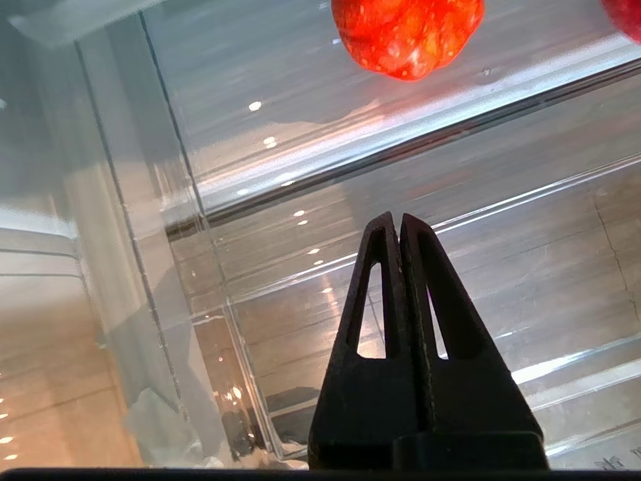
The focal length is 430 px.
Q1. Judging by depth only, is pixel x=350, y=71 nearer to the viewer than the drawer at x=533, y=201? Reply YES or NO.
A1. YES

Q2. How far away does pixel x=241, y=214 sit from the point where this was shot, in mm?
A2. 333 mm

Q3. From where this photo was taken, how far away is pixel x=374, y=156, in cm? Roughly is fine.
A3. 31 cm

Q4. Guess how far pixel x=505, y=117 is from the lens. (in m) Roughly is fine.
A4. 0.31 m

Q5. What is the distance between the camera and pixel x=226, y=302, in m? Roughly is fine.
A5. 0.33 m

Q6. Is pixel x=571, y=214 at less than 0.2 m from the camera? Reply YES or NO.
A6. NO

